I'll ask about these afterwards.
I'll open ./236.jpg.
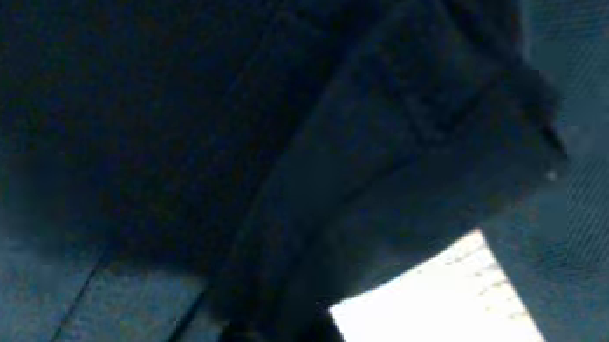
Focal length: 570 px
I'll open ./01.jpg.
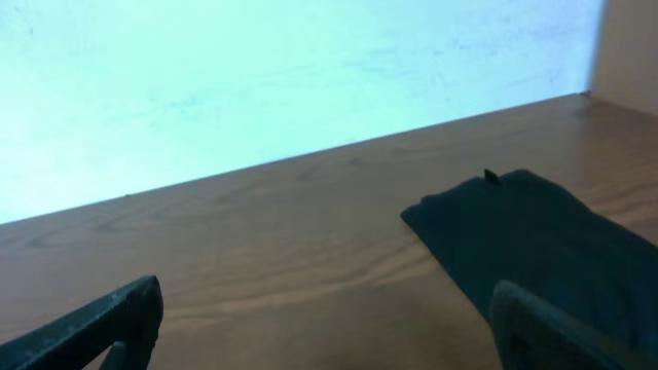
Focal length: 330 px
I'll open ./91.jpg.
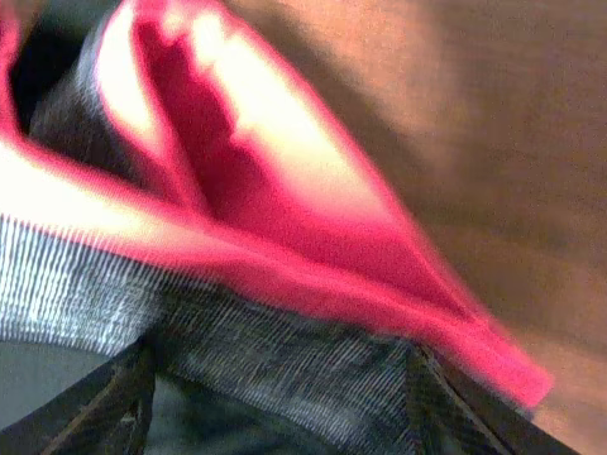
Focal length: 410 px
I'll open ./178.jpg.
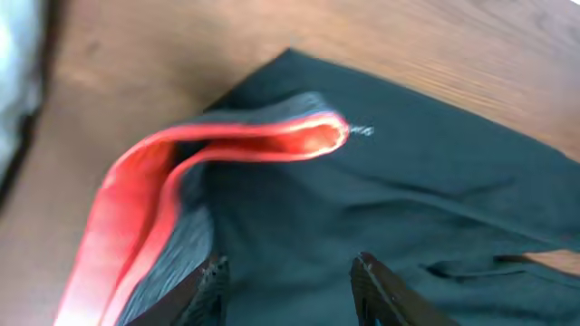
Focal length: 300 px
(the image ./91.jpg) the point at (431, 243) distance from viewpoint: 133 millimetres
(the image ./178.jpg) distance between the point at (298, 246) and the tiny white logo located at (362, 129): 129 millimetres
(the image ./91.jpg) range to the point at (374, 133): 136 millimetres
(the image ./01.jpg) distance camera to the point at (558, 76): 614 millimetres
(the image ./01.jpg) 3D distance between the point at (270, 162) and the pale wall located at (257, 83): 145 millimetres
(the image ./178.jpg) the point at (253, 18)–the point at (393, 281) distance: 265 millimetres
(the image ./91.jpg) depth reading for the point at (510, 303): 131 millimetres
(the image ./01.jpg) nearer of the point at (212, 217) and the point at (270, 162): the point at (212, 217)
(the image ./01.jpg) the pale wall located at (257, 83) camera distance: 552 millimetres
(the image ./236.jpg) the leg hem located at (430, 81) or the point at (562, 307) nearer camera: the leg hem located at (430, 81)
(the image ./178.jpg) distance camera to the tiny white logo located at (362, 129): 284 millimetres
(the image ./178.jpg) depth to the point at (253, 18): 271 millimetres
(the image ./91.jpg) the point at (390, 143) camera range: 135 millimetres
